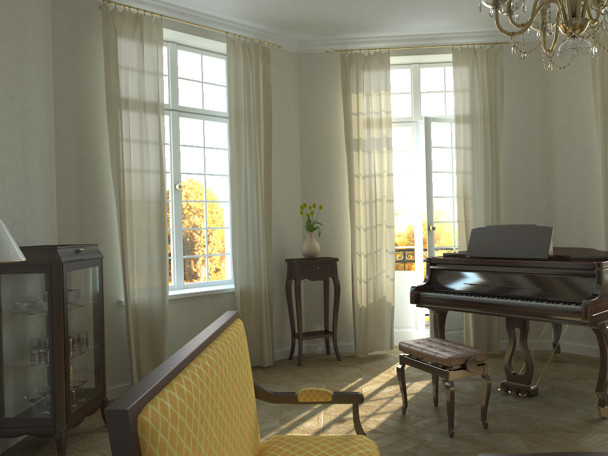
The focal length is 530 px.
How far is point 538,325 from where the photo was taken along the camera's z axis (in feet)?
19.6

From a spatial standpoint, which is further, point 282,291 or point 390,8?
point 282,291

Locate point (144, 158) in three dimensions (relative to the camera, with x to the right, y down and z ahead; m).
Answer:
(-1.42, -0.62, 4.69)

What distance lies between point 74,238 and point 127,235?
1.41 feet

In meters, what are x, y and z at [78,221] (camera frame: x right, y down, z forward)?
(-1.92, -0.06, 4.47)

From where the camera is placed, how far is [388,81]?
589 centimetres

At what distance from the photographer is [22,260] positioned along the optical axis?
2.81 m

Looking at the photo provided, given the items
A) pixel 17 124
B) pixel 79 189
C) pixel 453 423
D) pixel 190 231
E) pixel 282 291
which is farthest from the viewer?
pixel 282 291

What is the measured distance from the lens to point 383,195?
5956mm

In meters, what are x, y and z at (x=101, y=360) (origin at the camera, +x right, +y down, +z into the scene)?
(-1.50, 0.98, 3.89)

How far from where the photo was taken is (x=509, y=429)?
371 centimetres

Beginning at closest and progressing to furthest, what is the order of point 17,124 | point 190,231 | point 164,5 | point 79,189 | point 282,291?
point 17,124 < point 79,189 < point 164,5 < point 190,231 < point 282,291

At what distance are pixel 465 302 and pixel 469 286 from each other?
0.79 ft

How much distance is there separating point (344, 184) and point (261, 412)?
2868 mm

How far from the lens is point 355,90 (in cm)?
589

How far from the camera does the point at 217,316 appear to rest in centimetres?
536

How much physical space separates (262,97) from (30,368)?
11.3ft

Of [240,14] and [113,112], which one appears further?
[240,14]

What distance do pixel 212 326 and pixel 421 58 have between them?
505 centimetres

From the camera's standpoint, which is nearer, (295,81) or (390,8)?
(390,8)

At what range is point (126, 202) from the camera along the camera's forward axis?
181 inches

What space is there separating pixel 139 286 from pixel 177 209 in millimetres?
1042

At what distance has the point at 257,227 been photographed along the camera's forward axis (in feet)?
17.9
